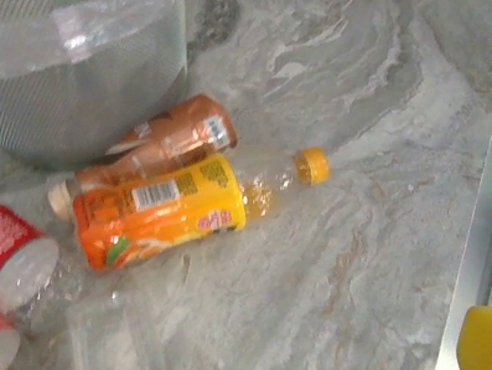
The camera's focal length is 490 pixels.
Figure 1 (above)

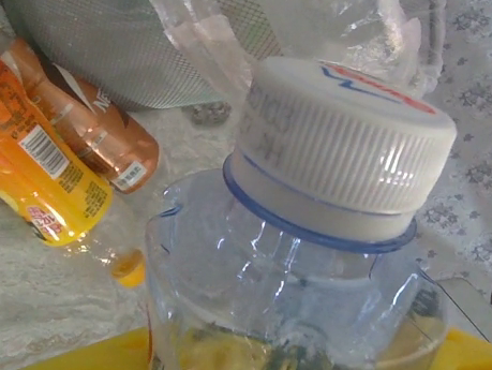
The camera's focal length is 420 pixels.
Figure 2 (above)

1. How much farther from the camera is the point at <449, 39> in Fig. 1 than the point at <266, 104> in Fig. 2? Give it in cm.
46.3 cm.
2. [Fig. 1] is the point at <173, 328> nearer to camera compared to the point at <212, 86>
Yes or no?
Yes.
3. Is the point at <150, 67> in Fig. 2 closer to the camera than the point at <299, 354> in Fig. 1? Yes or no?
Yes.
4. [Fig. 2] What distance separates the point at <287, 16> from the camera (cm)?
Approx. 20.2 cm.
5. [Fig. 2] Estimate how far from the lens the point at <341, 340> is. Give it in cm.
Approx. 6.5 cm.
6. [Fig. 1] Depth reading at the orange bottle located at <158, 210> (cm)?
Approx. 35.5 cm.
